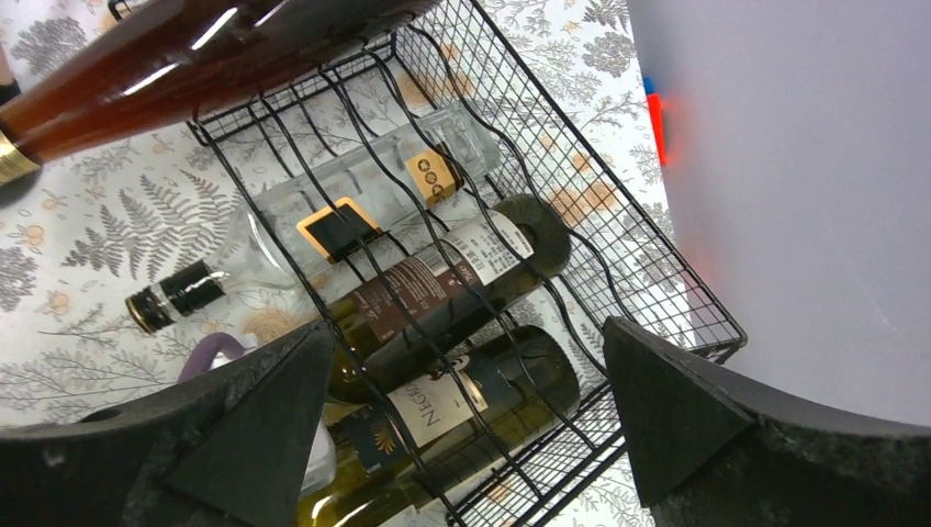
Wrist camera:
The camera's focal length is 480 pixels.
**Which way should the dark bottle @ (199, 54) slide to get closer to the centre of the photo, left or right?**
Right

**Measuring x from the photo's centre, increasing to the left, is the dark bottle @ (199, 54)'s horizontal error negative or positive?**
Positive

